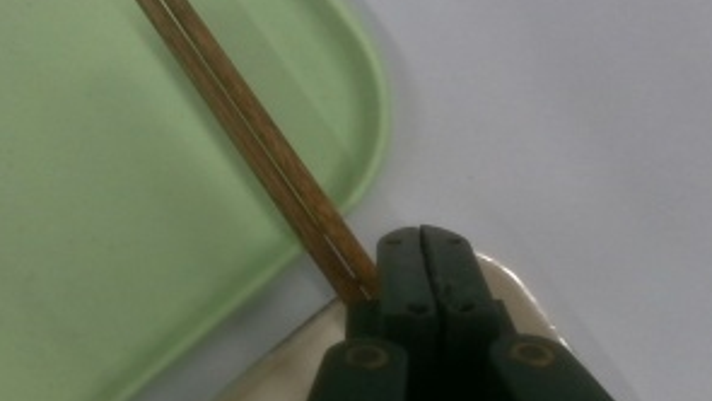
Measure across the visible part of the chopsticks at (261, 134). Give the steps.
Physical span ~ 1.3 cm
Opposite edges: (238, 151), (275, 125)
Span in pixels = sqrt((275 - 238)**2 + (151 - 125)**2) = 45 px
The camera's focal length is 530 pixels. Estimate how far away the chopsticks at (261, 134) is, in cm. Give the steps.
Distance from the camera = focal length * physical span / span in pixels = 530 * 1.3 / 45 = 15.3 cm
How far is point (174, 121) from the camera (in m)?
0.147
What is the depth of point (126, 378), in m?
0.147
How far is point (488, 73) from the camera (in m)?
0.162
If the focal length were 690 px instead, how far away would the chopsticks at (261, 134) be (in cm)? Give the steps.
Distance from the camera = focal length * physical span / span in pixels = 690 * 1.3 / 45 = 19.9 cm
